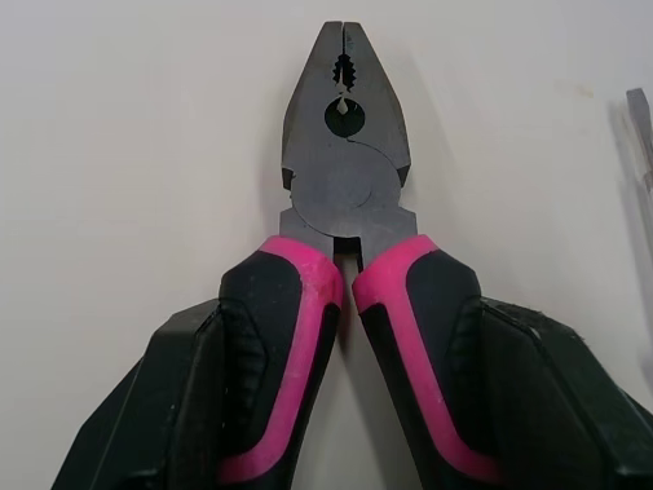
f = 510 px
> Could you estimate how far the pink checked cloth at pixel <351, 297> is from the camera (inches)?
The camera can't see the pink checked cloth from here.
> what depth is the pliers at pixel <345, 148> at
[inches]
4.0 in
